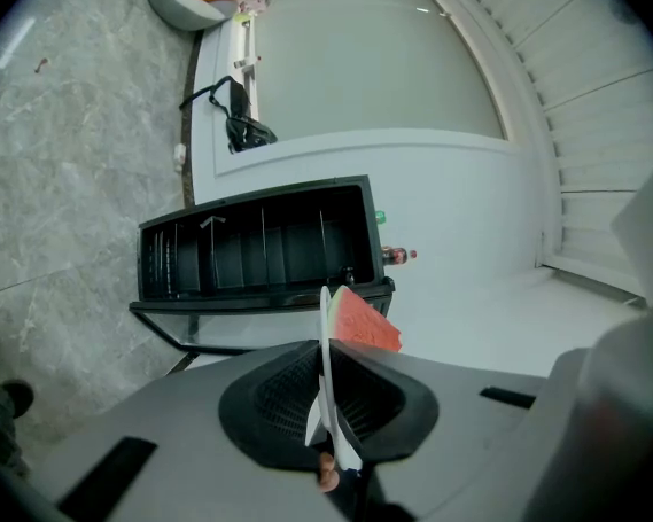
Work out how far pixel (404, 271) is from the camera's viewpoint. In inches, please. 34.7
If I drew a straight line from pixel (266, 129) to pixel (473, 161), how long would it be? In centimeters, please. 133.4
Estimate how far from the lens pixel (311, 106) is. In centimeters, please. 86.0
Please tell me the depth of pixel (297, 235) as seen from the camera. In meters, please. 0.831
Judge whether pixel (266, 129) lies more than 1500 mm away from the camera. No.
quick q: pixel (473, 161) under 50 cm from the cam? No.
